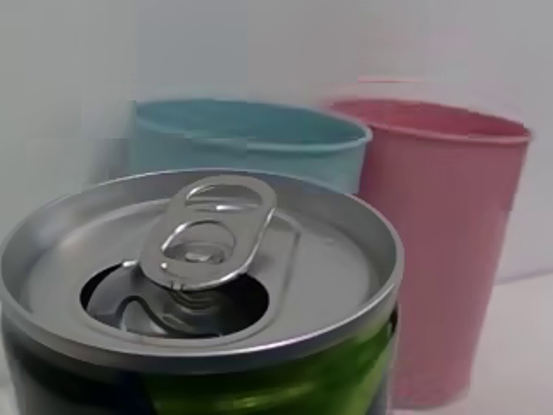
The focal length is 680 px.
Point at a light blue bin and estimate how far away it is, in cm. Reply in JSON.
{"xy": [175, 134], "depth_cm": 39.6}
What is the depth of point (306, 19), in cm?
55.4
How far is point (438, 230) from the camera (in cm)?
49.3
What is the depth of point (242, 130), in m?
0.526
